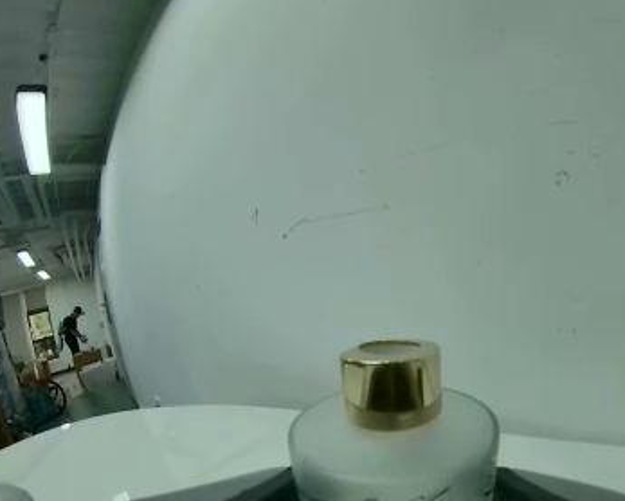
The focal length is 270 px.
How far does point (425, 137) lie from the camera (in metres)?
0.19

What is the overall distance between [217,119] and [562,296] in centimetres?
51.7

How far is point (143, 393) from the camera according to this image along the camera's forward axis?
1.68 metres

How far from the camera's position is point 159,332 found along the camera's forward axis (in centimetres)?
86.5

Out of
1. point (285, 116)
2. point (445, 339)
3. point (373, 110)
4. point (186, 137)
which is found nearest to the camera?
point (445, 339)

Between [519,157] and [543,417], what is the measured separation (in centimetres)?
17.6

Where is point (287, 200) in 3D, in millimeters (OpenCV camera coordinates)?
(-27, -53, 310)

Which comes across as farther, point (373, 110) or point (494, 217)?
point (373, 110)

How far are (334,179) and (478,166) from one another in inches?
5.08

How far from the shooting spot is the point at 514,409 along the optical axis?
0.13 meters

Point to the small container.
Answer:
[395, 500]

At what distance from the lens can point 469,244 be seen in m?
0.17

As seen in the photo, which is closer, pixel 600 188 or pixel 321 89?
pixel 600 188

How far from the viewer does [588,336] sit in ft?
0.34

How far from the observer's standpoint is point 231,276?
41.4 centimetres

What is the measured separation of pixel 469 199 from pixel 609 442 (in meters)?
0.19

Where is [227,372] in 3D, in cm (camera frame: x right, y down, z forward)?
(-15.9, 20.3, 45.9)

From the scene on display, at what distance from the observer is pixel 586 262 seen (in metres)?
0.11

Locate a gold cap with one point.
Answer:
(391, 381)
